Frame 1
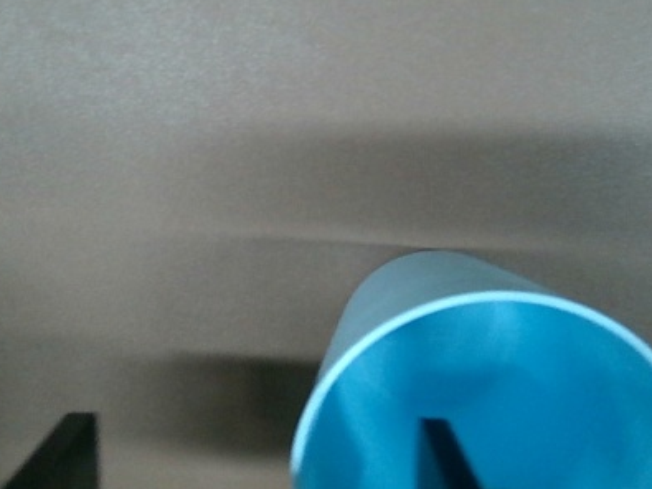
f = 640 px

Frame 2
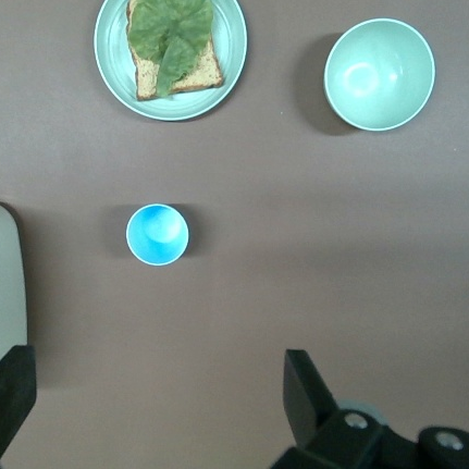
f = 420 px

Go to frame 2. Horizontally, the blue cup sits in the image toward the left.
